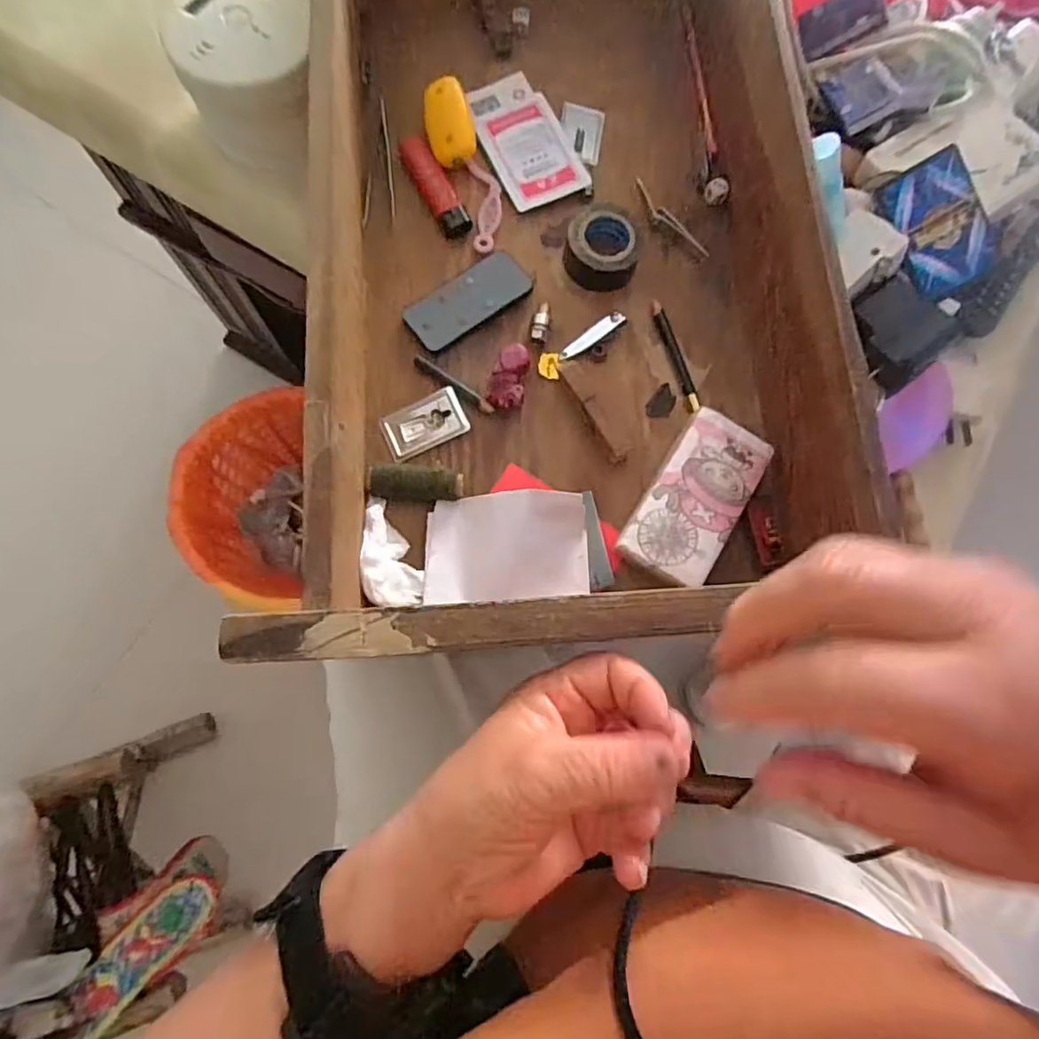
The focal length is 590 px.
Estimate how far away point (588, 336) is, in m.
0.384
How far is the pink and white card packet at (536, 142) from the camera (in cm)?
42.5
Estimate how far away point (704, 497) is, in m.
0.354
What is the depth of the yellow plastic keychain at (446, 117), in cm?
41.1
